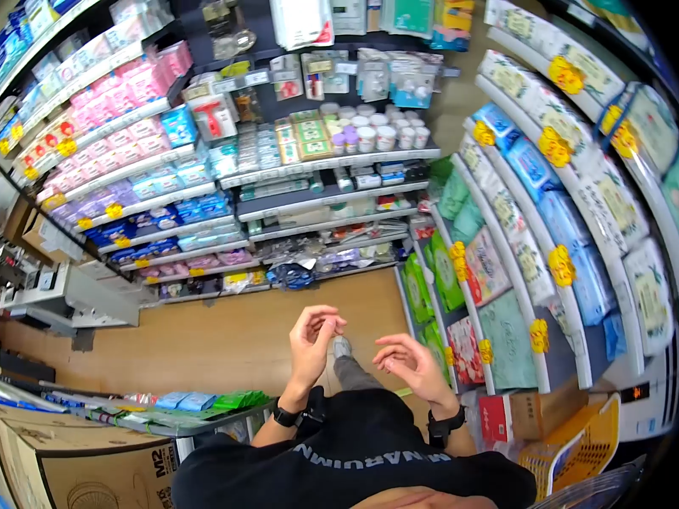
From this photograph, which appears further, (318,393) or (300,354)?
(318,393)

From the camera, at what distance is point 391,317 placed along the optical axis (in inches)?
70.91

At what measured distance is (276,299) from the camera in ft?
5.828

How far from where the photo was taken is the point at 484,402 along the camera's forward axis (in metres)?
0.879

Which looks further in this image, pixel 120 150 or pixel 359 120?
pixel 359 120

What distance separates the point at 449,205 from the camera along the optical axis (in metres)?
1.081

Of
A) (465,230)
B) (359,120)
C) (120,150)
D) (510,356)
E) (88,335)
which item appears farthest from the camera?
(88,335)

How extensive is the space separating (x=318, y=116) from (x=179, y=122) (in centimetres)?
58.8

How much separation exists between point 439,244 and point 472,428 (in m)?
0.970

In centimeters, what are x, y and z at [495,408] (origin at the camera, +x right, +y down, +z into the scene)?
(65.6, 61.5, 79.2)

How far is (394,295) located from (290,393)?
1.499m

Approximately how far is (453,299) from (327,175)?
0.868m

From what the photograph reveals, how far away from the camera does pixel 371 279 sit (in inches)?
72.02

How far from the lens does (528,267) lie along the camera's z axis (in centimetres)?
61.5

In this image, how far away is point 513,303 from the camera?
71.6 cm

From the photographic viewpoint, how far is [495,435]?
74.4cm

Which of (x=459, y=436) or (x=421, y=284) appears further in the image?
(x=421, y=284)

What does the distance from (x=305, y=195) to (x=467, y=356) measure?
3.442ft

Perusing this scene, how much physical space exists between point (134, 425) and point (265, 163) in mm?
892

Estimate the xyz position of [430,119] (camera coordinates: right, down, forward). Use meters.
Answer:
(0.503, -0.711, 1.214)

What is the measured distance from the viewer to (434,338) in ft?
4.482

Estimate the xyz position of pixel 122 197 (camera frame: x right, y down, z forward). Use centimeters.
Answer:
(-87.3, -23.6, 78.0)

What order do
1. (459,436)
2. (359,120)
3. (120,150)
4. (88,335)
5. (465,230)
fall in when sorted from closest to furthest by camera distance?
(459,436)
(120,150)
(359,120)
(465,230)
(88,335)
